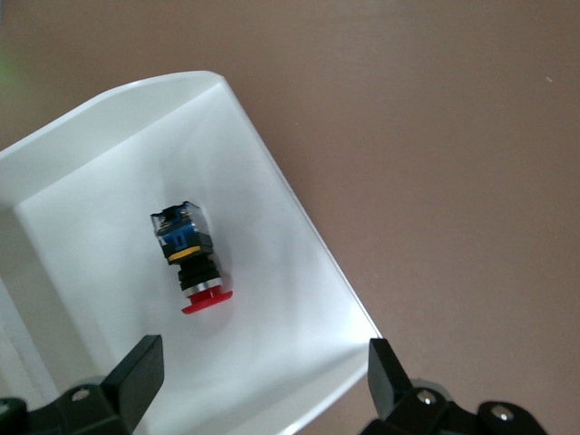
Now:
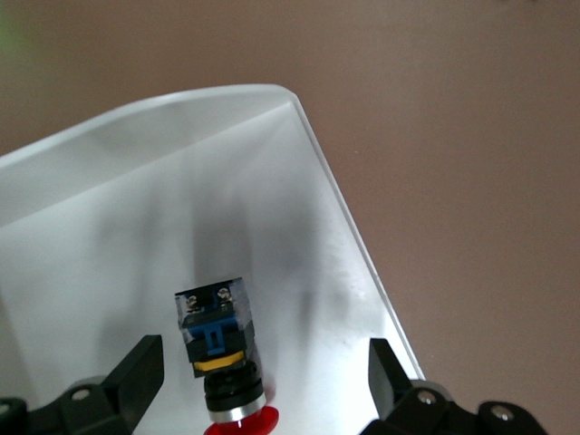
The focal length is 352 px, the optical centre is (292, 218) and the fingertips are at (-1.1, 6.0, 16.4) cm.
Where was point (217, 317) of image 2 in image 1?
[180, 226]
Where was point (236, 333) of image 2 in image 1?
[193, 234]
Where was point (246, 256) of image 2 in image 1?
[201, 192]
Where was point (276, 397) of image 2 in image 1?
[233, 286]
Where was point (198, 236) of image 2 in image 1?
[166, 183]
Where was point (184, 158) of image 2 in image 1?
[146, 135]
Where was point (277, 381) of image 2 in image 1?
[233, 274]
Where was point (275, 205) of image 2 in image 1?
[218, 155]
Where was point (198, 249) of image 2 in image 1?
[167, 191]
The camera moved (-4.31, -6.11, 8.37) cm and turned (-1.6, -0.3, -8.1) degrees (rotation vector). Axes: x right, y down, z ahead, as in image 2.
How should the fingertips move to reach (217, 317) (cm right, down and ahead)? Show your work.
Same point in image 1: (180, 226)
Lens distortion: small
Without the rotation = (180, 226) rotated by (1.6, 0.3, 8.1) degrees = (183, 200)
Parallax in y = 200 - 317 = -117 px
Pixels from centre = 200 - 218 = -18 px
Depth = (focal length × move down - pixels from centre × move ahead) / parallax = (352 × (-6.11) - (-18) × 8.37) / (-117) = (-2150.72 - (-150.66)) / (-117) = -2000.06 / (-117) = 17.1 cm
Right of the camera = (x - centre x) × depth / focal length = (217 - 292) × 17.1 / 352 = -3.6 cm
Down from the camera = (y - centre y) × depth / focal length = (317 - 218) × 17.1 / 352 = 4.8 cm
From the fingertips = (right, down, depth) - fingertips = (-3.6, 4.8, 17.1) - (-1.1, 6.0, 16.4) = (-2.5, -1.2, 0.7) cm
Between the fingers? maybe
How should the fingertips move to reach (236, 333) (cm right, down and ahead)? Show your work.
Same point in image 1: (193, 234)
Lens distortion: small
Without the rotation = (193, 234) rotated by (1.6, 0.3, 8.1) degrees = (194, 210)
Parallax in y = 210 - 333 = -123 px
Pixels from centre = 210 - 218 = -8 px
Depth = (focal length × move down - pixels from centre × move ahead) / parallax = (352 × (-6.11) - (-8) × 8.37) / (-123) = (-2150.72 - (-66.96)) / (-123) = -2083.76 / (-123) = 16.9 cm
Right of the camera = (x - centre x) × depth / focal length = (236 - 292) × 16.9 / 352 = -2.7 cm
Down from the camera = (y - centre y) × depth / focal length = (333 - 218) × 16.9 / 352 = 5.5 cm
From the fingertips = (right, down, depth) - fingertips = (-2.7, 5.5, 16.9) - (-1.1, 6.0, 16.4) = (-1.6, -0.5, 0.5) cm
Between the fingers? maybe
